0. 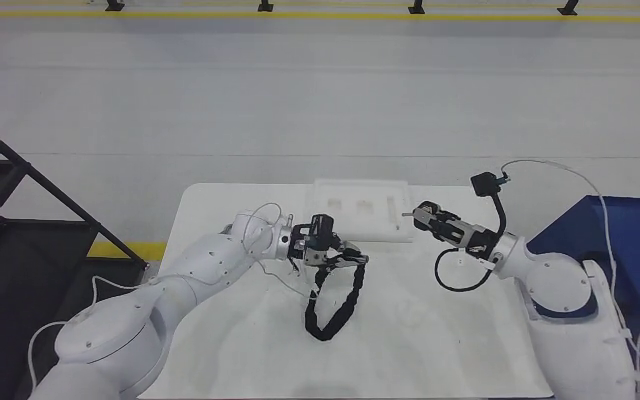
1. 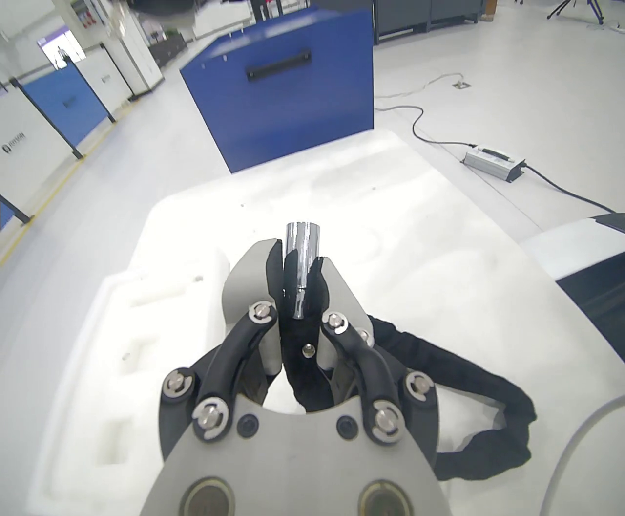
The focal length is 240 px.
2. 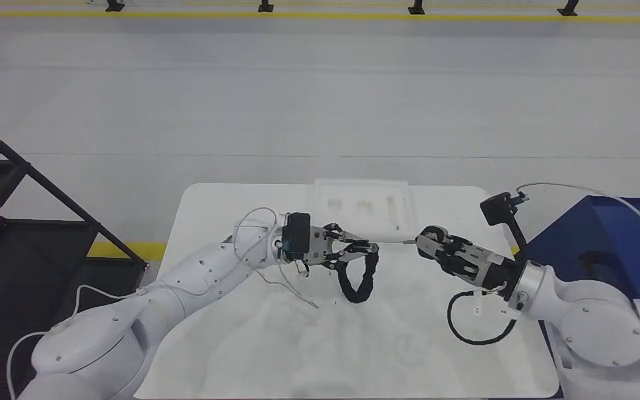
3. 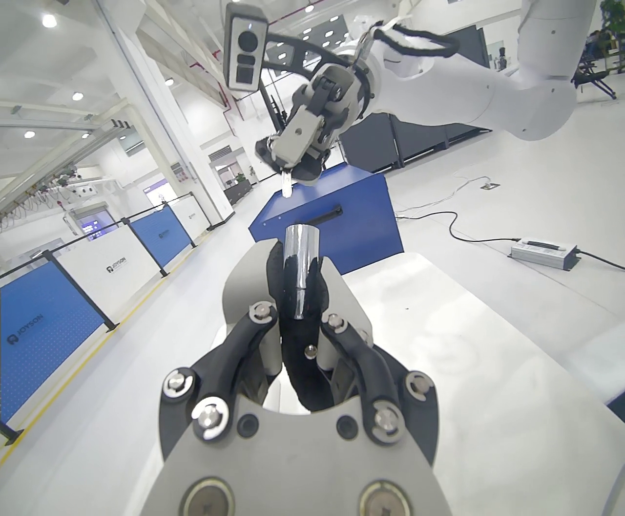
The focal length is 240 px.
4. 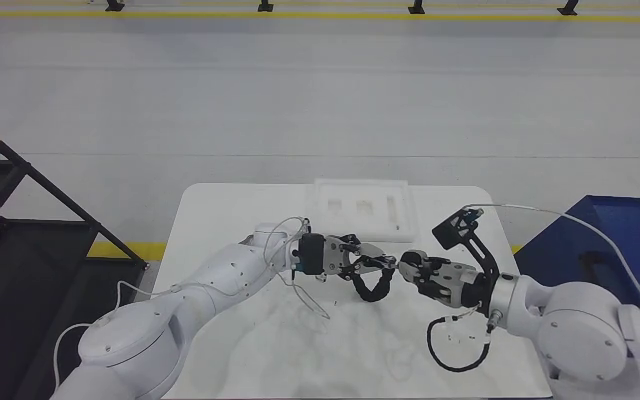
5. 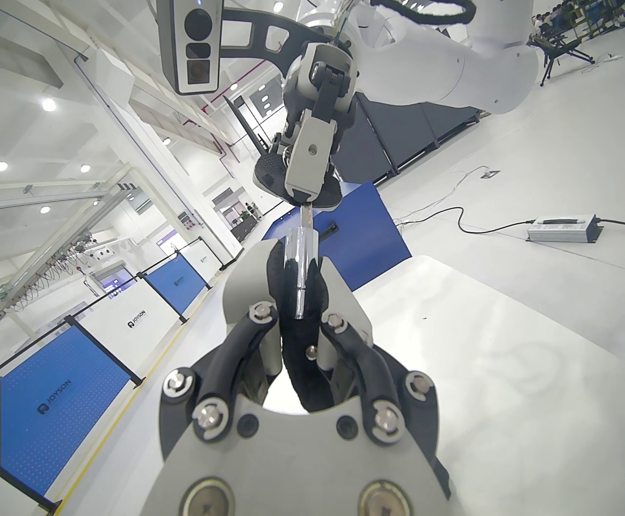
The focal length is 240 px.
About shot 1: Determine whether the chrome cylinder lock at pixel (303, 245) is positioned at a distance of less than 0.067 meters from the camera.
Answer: No
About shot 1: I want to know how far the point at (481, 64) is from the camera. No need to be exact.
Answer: 2.1 meters
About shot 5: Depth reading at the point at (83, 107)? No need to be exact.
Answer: 4.0 meters
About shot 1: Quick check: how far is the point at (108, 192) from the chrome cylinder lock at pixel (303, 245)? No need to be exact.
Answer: 2.9 meters
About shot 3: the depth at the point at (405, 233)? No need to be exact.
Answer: 2.0 meters
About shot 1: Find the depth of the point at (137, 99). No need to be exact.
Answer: 4.9 meters
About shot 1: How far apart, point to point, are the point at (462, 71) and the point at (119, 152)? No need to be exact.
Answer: 4.0 meters
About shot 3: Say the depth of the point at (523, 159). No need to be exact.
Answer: 2.3 meters
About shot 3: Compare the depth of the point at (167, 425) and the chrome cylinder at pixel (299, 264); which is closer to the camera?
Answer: The point at (167, 425)
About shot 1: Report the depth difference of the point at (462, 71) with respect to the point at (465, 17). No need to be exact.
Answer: -1.0 meters
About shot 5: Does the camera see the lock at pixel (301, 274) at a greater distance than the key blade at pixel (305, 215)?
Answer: No
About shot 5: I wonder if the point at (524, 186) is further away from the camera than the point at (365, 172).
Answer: No
